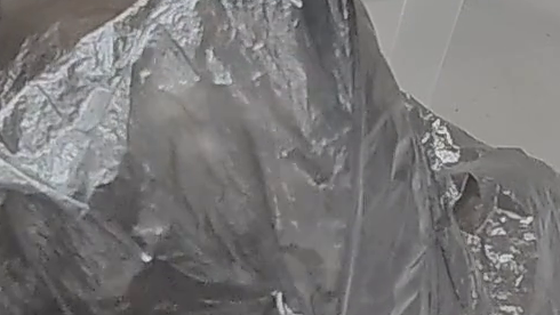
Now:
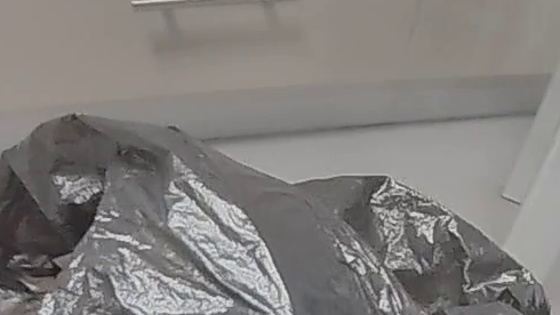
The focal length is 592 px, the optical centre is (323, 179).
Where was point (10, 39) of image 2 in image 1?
out of view
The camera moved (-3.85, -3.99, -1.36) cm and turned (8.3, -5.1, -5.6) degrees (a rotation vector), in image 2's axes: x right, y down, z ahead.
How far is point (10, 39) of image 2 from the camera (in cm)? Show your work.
Same point in image 1: out of view, so can't triangulate
Depth by eye: about 47.2 cm
